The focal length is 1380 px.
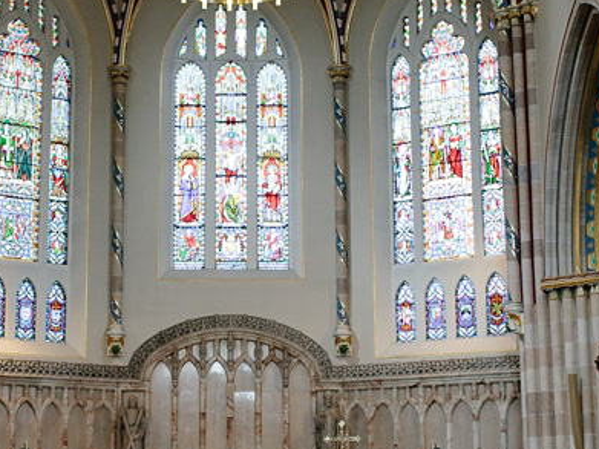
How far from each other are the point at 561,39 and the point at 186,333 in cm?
955

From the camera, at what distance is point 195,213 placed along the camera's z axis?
1124 inches

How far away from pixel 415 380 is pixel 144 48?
9.12 metres

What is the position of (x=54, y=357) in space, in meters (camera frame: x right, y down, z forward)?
(-4.81, 2.61, 26.77)

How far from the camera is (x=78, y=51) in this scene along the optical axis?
94.9 feet

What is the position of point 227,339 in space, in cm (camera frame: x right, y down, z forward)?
(-143, 228, 2724)

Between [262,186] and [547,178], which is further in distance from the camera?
[262,186]

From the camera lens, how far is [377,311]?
91.1 ft

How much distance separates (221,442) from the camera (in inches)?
1055

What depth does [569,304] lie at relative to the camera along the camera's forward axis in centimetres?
2301

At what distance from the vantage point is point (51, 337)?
2719 centimetres

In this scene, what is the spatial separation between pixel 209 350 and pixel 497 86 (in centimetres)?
775

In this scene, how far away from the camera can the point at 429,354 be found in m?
27.0

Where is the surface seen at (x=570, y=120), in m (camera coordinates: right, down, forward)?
(4.48, -1.72, 22.96)

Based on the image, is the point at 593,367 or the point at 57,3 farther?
the point at 57,3

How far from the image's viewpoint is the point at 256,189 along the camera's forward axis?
28.8 meters

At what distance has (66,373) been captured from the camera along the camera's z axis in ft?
86.4

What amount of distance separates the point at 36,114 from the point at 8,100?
65 centimetres

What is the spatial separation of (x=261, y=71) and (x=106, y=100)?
3.38 metres

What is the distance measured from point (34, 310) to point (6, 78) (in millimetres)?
4758
